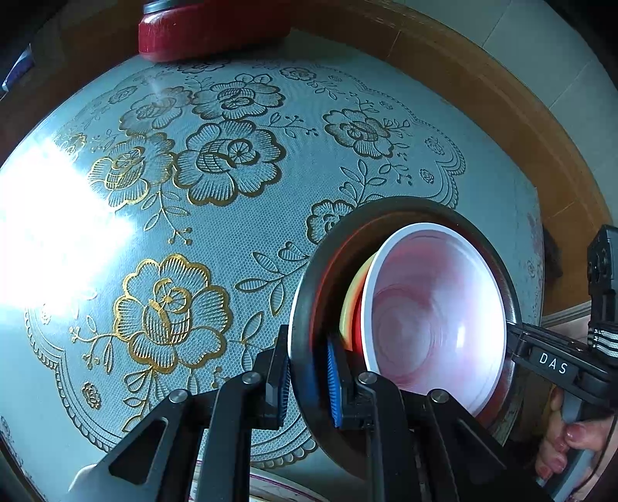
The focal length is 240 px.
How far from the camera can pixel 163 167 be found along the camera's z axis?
7.17 inches

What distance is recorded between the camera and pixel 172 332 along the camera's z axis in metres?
0.141

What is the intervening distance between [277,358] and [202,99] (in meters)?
0.310

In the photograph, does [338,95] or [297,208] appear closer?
[297,208]

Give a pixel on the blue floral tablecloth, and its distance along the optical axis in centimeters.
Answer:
(231, 216), 17.7 centimeters

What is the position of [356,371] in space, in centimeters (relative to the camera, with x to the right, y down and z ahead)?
(1.9, 4.1, 8.6)

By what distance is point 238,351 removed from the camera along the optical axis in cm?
14.7

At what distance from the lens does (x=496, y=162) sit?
31.3cm

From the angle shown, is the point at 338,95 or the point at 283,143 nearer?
the point at 283,143

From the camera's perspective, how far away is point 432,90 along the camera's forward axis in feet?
1.209

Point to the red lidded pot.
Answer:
(208,27)

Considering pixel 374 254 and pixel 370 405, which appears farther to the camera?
pixel 374 254

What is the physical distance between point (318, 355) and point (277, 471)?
0.108 m

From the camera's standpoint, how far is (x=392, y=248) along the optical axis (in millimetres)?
116

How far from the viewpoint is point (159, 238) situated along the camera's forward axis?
0.526ft

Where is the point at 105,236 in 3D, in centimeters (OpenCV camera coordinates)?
(-17.6, -2.7, 15.0)

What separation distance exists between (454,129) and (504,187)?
13.4 centimetres

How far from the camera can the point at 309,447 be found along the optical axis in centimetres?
13.1

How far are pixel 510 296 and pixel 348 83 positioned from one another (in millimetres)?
361
